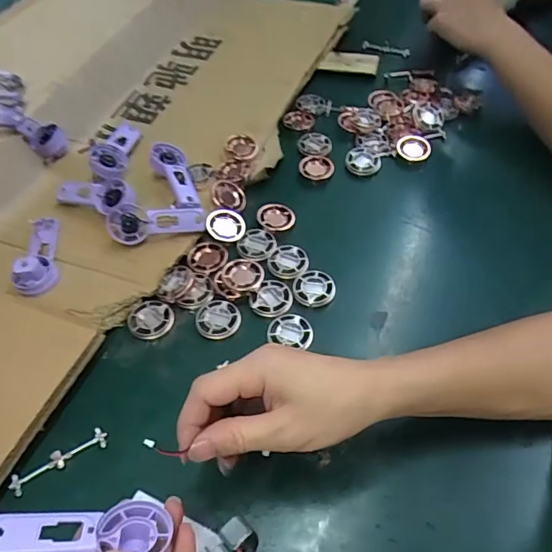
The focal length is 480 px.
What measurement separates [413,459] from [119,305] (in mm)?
293

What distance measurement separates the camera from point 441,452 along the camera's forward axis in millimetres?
358

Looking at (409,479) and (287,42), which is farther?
(287,42)

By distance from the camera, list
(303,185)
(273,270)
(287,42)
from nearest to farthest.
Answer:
(273,270)
(303,185)
(287,42)

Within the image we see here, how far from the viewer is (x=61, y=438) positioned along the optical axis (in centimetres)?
38.1

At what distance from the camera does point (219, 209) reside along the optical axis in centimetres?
51.3

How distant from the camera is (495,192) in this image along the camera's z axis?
21.82 inches

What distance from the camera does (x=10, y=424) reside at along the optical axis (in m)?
0.369

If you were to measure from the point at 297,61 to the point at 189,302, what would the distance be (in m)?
0.593

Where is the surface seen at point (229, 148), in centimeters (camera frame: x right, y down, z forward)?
(-5.3, -14.8, 56.9)

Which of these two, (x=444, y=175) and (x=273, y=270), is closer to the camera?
(x=273, y=270)

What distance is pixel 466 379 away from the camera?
31.5 centimetres

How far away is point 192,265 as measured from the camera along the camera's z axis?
48.0 cm

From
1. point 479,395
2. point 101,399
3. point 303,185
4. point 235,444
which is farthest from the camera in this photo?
point 303,185

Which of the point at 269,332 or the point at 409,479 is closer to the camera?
the point at 409,479

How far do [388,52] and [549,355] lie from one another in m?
0.548

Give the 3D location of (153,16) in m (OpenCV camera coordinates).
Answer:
(-0.177, -0.374, 0.727)

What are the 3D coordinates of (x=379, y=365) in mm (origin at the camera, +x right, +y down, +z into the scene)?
(69, 59, 309)

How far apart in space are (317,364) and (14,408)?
247mm

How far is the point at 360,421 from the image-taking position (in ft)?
0.948

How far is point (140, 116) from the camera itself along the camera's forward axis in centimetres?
63.4

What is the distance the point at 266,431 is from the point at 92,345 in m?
0.202

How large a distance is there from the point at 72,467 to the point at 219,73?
0.583 m
